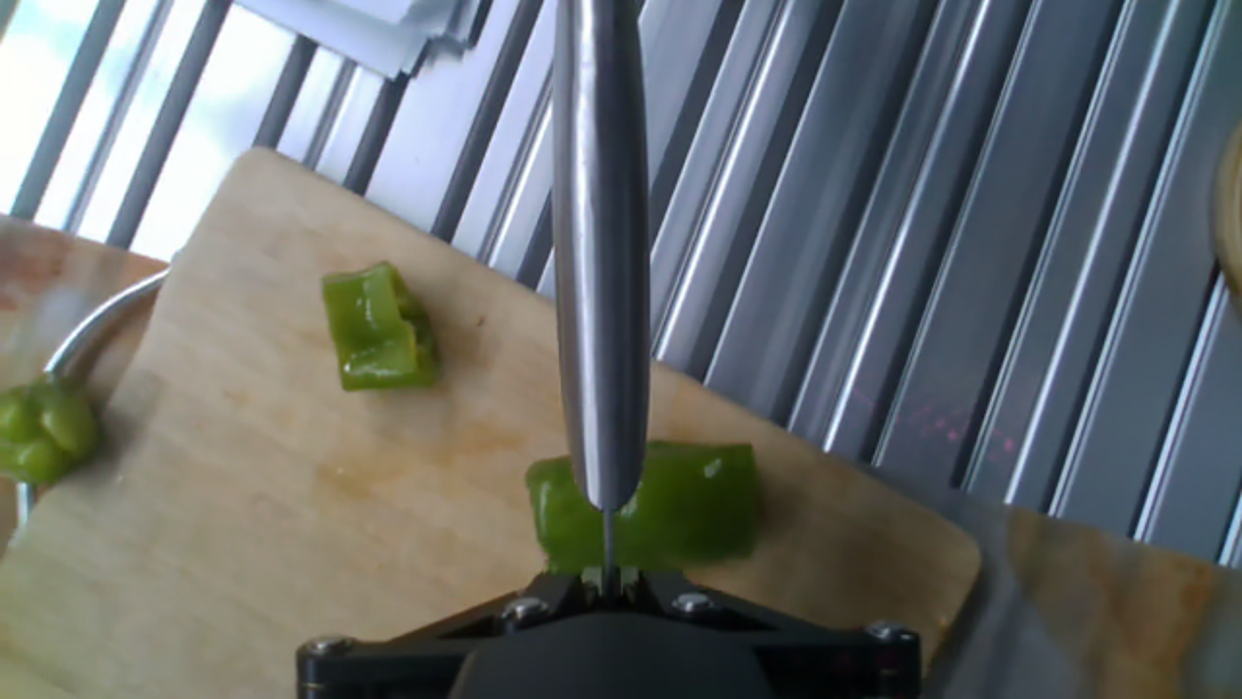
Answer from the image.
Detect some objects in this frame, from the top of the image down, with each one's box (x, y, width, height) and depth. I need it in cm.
wooden cutting board: [0, 151, 980, 548], 33.4 cm
green pepper piece: [322, 262, 117, 128], 31.9 cm
green pepper piece: [0, 375, 99, 110], 31.5 cm
green pepper piece: [526, 443, 233, 130], 31.5 cm

